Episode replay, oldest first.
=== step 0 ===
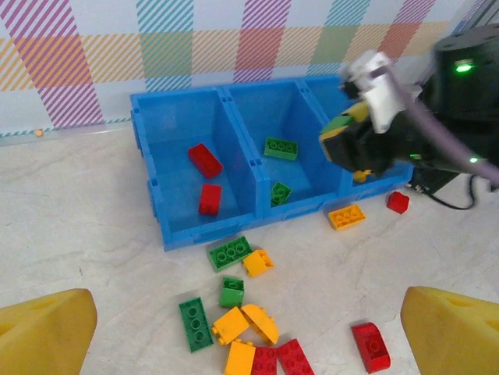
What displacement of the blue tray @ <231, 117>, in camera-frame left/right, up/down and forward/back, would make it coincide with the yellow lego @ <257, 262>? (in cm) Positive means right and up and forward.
(+4.1, -22.5, -3.0)
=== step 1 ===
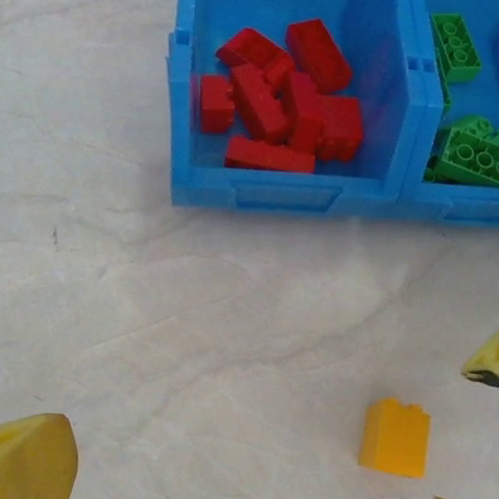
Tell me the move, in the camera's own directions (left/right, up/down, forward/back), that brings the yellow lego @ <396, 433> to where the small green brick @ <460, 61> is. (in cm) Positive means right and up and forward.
(+8.8, +28.1, +13.7)
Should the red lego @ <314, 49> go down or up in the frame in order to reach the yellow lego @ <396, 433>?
down
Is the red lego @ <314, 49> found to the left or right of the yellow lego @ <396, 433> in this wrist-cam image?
left
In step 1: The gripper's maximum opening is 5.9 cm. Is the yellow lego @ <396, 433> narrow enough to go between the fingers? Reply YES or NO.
YES
